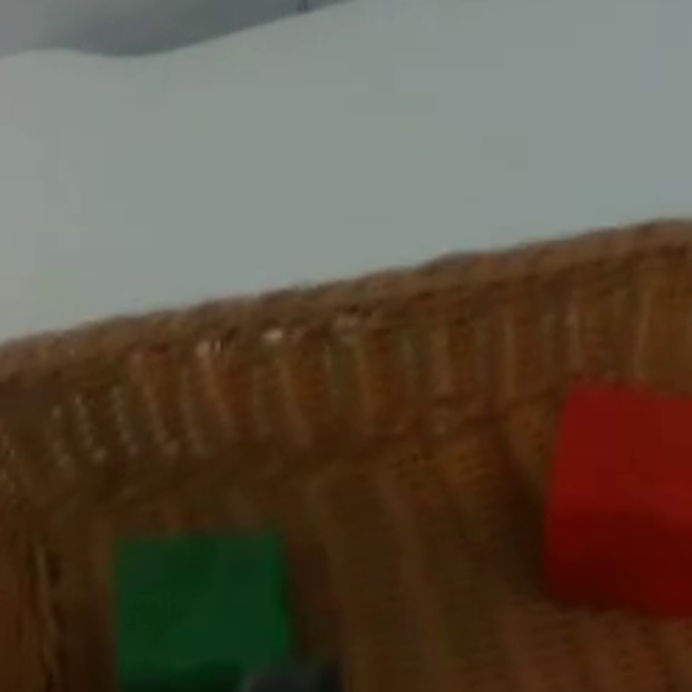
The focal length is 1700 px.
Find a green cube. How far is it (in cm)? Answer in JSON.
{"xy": [202, 620], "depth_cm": 47.2}
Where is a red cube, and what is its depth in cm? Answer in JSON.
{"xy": [637, 459], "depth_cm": 50.6}
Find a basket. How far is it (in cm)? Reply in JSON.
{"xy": [369, 417], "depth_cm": 57.5}
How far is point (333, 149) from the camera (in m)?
0.712
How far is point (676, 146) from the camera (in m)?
0.709
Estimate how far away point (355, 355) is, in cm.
56.4
